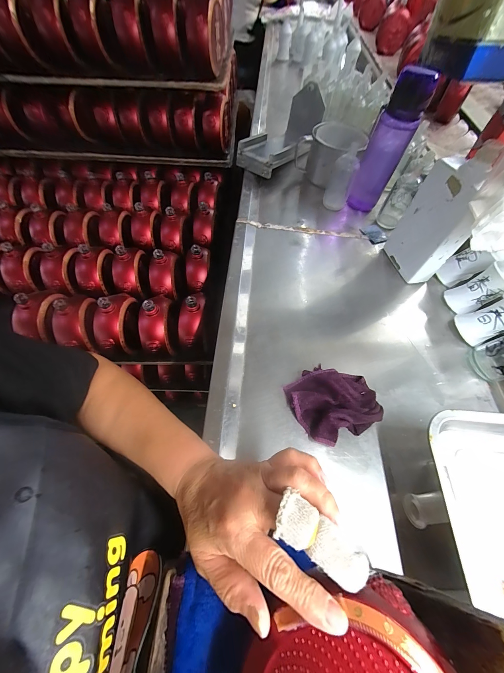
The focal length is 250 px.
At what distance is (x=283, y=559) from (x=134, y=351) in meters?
0.500

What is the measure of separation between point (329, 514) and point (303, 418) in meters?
0.157

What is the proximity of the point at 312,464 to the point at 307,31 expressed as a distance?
1.902 meters

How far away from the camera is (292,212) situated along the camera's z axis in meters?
0.600

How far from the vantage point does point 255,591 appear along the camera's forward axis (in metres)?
0.166

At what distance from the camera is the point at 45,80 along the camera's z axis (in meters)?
0.662

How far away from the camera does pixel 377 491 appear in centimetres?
29.8

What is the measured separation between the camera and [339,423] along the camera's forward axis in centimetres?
30.9

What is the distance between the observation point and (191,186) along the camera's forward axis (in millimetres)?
766

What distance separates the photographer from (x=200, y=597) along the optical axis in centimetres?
20.2

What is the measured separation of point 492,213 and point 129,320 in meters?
0.608

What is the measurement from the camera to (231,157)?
2.699 ft

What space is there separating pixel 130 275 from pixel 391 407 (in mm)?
598

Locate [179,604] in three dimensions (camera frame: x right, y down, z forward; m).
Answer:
(-0.058, 0.214, 0.200)

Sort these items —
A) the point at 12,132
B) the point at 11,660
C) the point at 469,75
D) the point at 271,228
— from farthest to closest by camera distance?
the point at 12,132, the point at 271,228, the point at 469,75, the point at 11,660

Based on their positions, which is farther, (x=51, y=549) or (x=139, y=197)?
(x=139, y=197)

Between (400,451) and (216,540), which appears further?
(400,451)

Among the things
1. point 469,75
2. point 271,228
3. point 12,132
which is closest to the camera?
point 469,75

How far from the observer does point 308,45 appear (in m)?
1.092

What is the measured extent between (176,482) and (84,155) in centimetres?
99.9

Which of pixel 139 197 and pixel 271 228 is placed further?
pixel 139 197

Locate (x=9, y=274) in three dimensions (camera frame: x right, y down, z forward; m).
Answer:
(-0.593, -0.153, 0.614)

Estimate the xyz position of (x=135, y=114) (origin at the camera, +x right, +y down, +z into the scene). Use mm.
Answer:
(-324, -614, 695)
